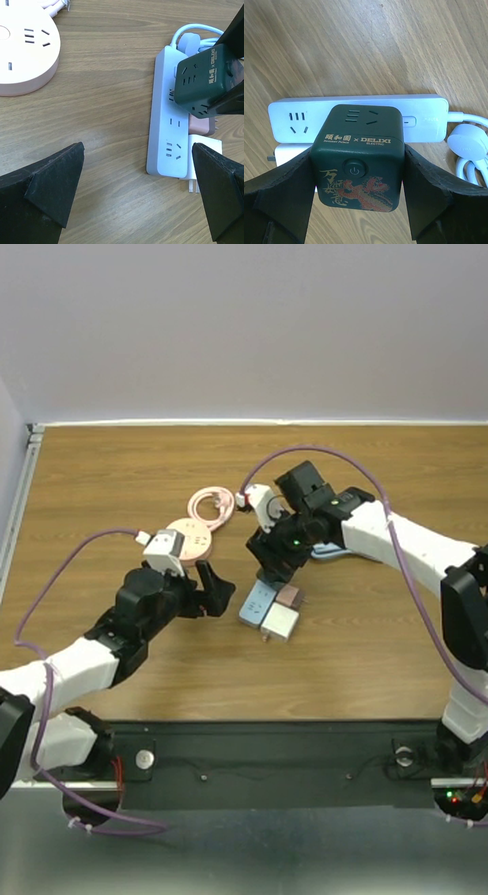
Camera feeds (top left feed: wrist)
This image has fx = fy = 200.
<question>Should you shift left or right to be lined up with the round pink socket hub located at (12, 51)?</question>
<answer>left</answer>
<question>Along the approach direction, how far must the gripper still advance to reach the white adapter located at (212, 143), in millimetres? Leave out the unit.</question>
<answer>64</answer>
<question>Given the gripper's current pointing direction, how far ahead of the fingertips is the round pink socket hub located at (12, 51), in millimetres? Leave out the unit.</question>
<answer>82</answer>
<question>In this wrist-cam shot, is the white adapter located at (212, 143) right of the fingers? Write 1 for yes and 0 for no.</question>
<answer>1</answer>
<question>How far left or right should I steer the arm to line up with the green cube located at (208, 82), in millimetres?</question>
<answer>65 right</answer>
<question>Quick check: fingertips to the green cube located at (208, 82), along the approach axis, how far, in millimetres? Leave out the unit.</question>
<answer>67</answer>
